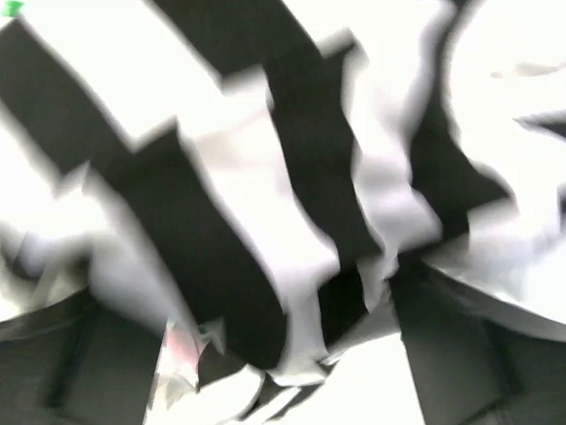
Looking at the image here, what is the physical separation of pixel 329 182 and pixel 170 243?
0.135 ft

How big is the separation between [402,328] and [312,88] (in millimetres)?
89

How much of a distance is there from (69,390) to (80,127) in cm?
5.6

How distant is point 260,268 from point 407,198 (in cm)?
4.6

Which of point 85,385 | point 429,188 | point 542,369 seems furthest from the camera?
point 429,188

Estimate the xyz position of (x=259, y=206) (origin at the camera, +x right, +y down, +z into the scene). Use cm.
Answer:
(-0.6, -0.2, 9.1)

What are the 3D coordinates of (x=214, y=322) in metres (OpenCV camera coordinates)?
(-0.018, 0.028, 0.096)

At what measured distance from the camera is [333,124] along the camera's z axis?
9.2 centimetres

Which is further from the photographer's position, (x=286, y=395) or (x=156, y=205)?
(x=286, y=395)

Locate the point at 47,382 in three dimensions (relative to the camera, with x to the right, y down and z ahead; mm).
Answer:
(-44, 32, 70)

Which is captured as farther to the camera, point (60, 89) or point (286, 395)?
point (286, 395)

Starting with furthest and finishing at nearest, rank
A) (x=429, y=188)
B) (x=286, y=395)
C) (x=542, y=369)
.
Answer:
(x=286, y=395) → (x=429, y=188) → (x=542, y=369)

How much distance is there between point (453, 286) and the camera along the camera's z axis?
0.335ft

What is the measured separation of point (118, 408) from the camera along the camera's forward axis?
9.9 centimetres

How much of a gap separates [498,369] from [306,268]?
0.152ft

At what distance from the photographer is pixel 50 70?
8.4 centimetres

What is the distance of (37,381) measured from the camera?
0.220 feet

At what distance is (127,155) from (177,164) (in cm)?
1.1

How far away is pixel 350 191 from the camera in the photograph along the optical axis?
96 millimetres

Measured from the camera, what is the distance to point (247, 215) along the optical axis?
90 millimetres

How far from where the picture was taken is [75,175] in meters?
0.083

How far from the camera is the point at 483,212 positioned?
0.366 ft
